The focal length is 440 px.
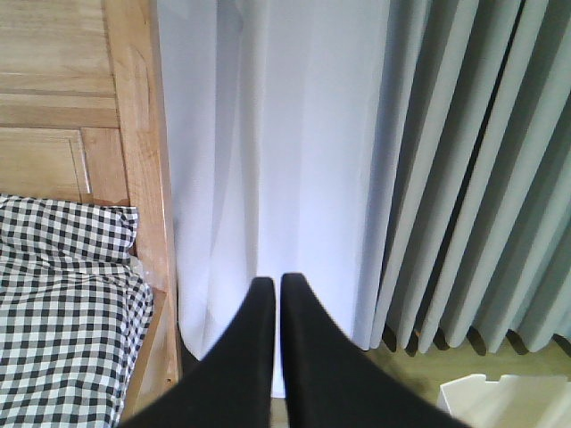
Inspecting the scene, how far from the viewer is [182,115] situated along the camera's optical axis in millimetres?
861

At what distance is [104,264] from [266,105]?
1.299ft

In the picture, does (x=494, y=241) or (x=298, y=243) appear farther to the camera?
(x=494, y=241)

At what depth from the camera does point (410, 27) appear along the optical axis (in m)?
0.851

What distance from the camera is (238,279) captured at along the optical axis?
0.959 m

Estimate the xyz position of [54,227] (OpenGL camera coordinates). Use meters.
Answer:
(-0.376, -0.054, -0.761)

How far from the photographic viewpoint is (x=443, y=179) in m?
1.043

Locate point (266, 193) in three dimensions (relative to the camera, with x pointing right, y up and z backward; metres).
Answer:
(-0.018, 0.006, -0.861)

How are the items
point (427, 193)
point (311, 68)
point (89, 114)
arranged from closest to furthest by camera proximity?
point (89, 114) < point (311, 68) < point (427, 193)

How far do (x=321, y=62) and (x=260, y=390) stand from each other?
79.8 cm

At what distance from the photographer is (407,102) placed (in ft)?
2.999

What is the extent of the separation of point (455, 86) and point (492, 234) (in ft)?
1.303

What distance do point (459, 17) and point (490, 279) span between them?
704mm

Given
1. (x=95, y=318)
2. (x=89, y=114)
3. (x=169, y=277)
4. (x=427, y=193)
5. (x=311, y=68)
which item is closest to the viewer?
(x=95, y=318)

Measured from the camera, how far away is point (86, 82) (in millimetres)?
702

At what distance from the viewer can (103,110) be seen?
0.723 m

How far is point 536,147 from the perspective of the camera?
3.296ft

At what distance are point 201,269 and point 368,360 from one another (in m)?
0.912

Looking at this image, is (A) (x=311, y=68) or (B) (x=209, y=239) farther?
(B) (x=209, y=239)

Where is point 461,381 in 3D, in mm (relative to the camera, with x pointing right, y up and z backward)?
(284, -283, -681)

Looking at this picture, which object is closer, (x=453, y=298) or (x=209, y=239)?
(x=209, y=239)

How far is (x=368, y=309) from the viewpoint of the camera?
3.936 ft

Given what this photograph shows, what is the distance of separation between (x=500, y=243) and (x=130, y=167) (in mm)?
922
